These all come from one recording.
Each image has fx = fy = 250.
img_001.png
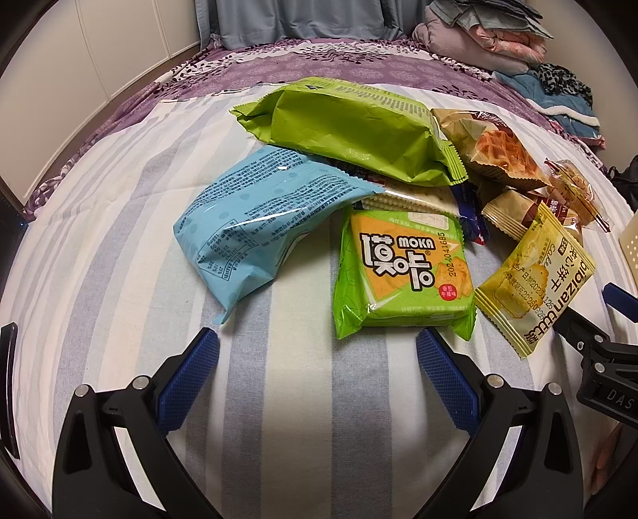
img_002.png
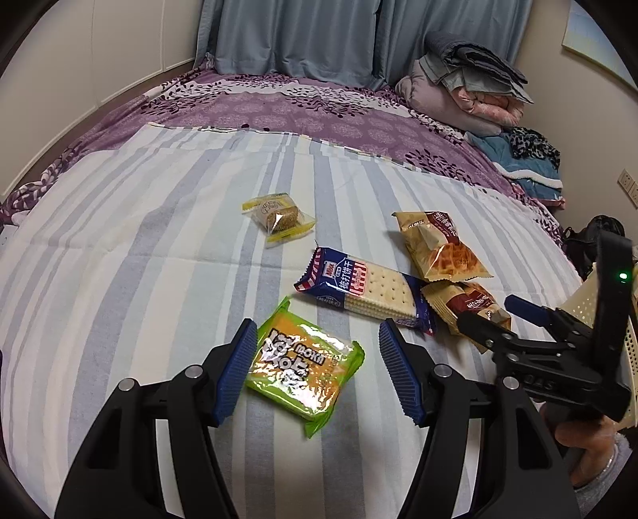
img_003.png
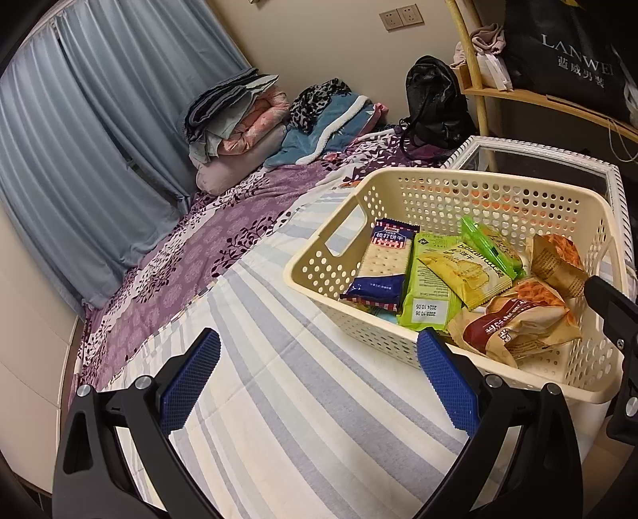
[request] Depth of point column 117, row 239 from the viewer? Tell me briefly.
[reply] Its depth is about 1079 millimeters.
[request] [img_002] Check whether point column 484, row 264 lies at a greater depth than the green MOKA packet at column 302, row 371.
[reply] yes
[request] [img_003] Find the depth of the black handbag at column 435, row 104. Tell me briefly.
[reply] I'd estimate 537 millimeters.
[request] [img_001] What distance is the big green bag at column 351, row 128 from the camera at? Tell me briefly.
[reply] Approximately 123 millimeters.
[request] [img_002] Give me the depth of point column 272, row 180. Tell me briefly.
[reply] It's 313 millimeters away.
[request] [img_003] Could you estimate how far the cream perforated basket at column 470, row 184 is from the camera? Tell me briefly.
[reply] The camera is 211 millimeters from the cream perforated basket at column 470, row 184.
